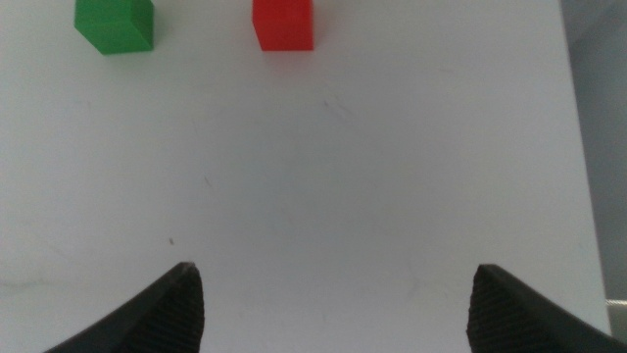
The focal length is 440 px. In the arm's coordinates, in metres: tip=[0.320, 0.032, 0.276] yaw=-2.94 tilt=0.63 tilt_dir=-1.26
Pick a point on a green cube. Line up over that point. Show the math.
Green cube: at (116, 24)
Going straight down, the gripper lands at: (345, 298)
Gap right in the picture ~ -0.198 m
Gap up in the picture ~ 0.229 m
Picture right, in the arm's axes = (cos(yaw), sin(yaw)) = (cos(-2.94), sin(-2.94)) = (-0.980, -0.200)
Picture up, in the arm's axes = (-sin(yaw), cos(yaw)) = (0.200, -0.980)
Move = gap right * picture right + gap up * picture up = -0.198 * (-0.980, -0.200) + 0.229 * (0.200, -0.980) = (0.240, -0.185) m
Goal = tip + move = (0.320, 0.032) + (0.240, -0.185) = (0.560, -0.153) m
Length of the move = sqrt(0.240**2 + (-0.185)**2) = 0.303 m
Lined up already (within 0.02 m)? 0.303 >= 0.02, so no
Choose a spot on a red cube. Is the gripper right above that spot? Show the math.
Red cube: at (284, 24)
Going straight down, the gripper lands at: (345, 298)
Gap right in the picture ~ -0.050 m
Gap up in the picture ~ 0.227 m
Picture right, in the arm's axes = (cos(yaw), sin(yaw)) = (cos(-2.94), sin(-2.94)) = (-0.980, -0.200)
Picture up, in the arm's axes = (-sin(yaw), cos(yaw)) = (0.200, -0.980)
Move = gap right * picture right + gap up * picture up = -0.050 * (-0.980, -0.200) + 0.227 * (0.200, -0.980) = (0.094, -0.212) m
Goal = tip + move = (0.320, 0.032) + (0.094, -0.212) = (0.414, -0.180) m
Length of the move = sqrt(0.094**2 + (-0.212)**2) = 0.232 m
Lined up (within 0.02 m)? 0.232 >= 0.02, so no
